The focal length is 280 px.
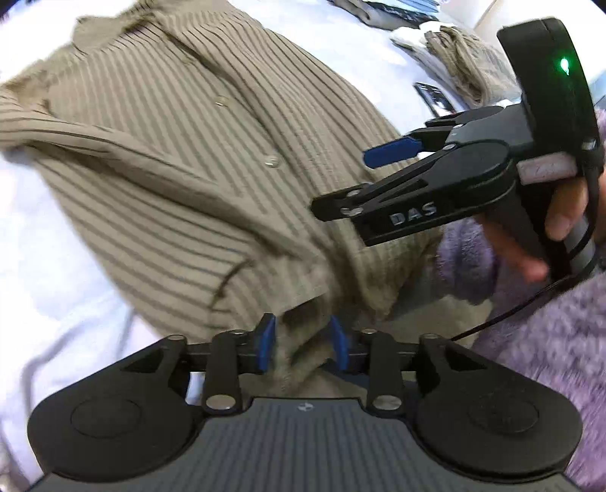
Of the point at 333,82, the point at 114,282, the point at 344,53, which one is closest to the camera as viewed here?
the point at 114,282

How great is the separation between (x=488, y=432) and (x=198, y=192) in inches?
8.44

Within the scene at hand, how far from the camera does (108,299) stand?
172mm

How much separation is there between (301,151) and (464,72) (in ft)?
1.25

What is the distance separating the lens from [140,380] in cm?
6.1

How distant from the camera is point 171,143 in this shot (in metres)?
0.22

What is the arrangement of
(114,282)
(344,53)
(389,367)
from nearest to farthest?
(389,367) < (114,282) < (344,53)

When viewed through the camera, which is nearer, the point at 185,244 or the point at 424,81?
the point at 185,244

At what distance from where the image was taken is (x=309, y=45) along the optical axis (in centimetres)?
35.7

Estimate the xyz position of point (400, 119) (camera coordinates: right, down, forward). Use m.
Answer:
(0.125, -0.175, 0.328)

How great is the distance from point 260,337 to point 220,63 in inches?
12.10

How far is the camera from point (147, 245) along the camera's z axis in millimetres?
187

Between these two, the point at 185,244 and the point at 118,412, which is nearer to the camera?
the point at 118,412

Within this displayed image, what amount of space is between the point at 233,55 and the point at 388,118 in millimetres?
208

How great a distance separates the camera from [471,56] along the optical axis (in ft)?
1.10

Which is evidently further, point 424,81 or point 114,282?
point 424,81

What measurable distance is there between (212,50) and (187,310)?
11.86 inches

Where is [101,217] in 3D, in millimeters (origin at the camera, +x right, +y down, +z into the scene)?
(-165, -29, 185)

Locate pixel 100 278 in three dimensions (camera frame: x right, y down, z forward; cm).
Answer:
(-15.7, 2.0, 17.5)

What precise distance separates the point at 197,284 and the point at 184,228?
4.5cm

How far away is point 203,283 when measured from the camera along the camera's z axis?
0.19 meters

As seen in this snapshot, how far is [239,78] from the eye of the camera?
0.856 feet

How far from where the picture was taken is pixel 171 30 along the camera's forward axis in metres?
0.28
